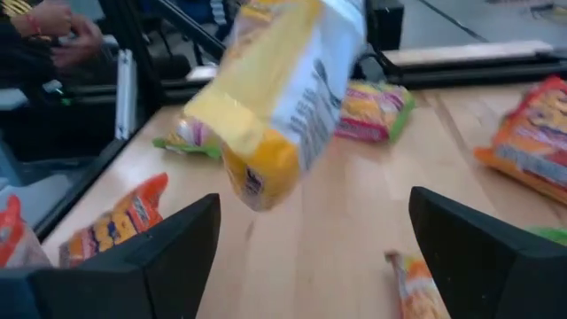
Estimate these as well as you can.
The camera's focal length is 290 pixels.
i need the depth for the surface at 441,156
Use inches. Round it. -> 13 in
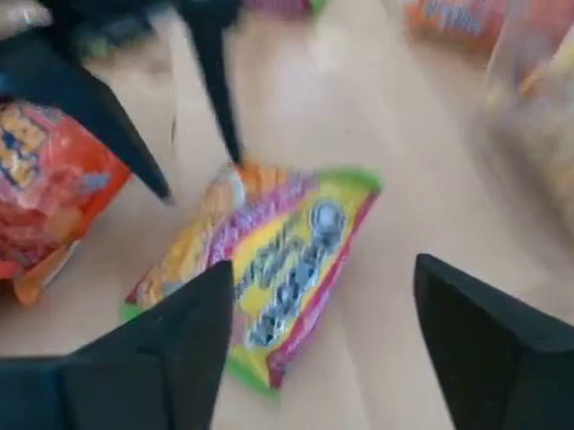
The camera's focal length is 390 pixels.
i need the depth for the surface at 85,339
Use inches. Round it. -> 9 in
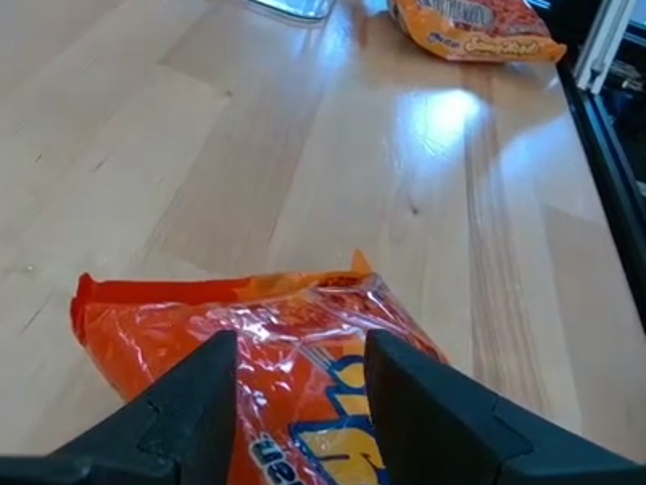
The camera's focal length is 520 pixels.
i need the depth for the surface at 408,166
Use inches. Round it. -> 12 in
